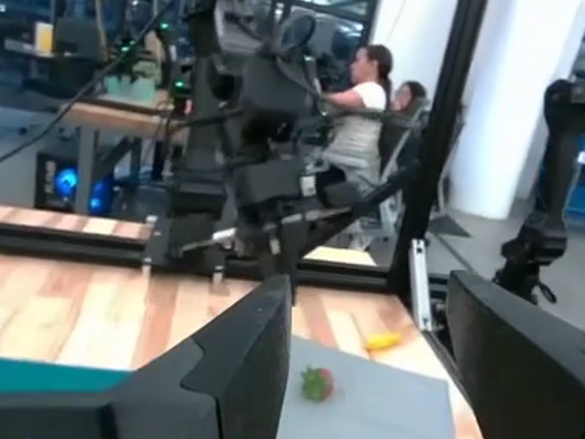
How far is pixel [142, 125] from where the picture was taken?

195.3 cm

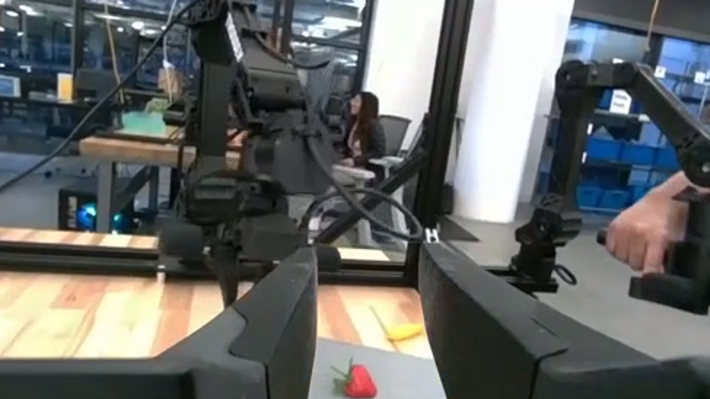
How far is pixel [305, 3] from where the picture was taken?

449.6 cm

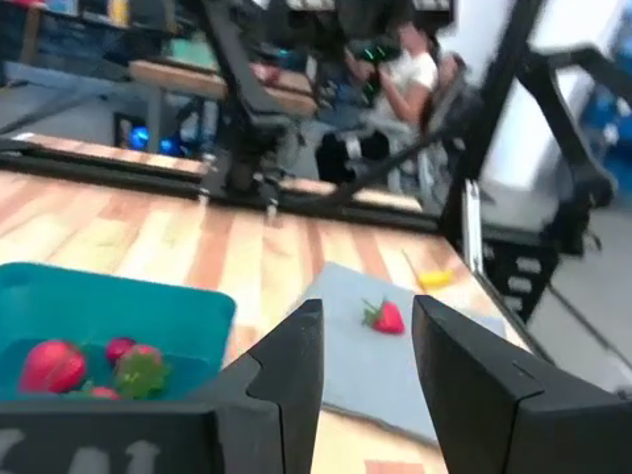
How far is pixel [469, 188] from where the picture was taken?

70.8 cm

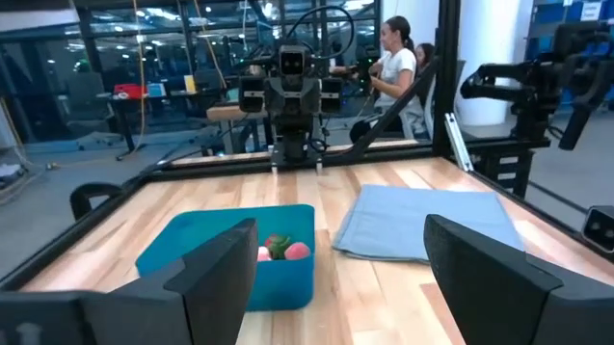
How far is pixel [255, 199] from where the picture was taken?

61.1 cm

